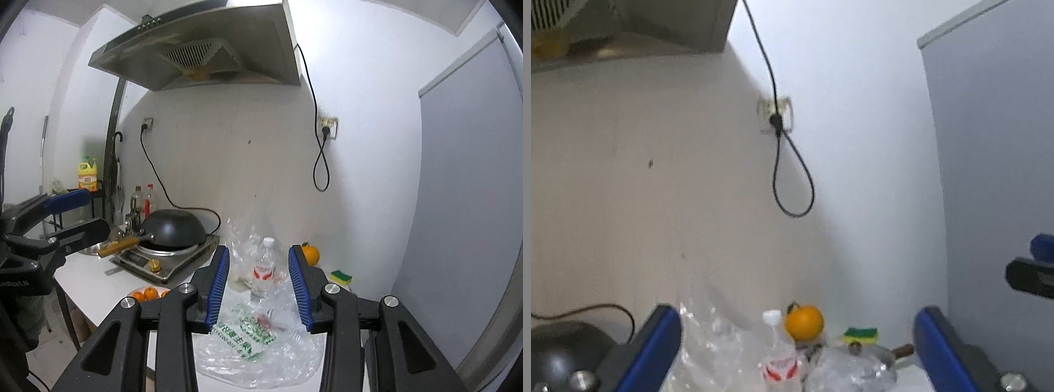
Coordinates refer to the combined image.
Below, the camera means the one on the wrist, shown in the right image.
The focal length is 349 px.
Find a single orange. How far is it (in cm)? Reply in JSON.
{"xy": [805, 320], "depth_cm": 80.7}
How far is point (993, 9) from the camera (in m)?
0.532
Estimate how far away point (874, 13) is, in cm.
98.1
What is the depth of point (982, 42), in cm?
58.7
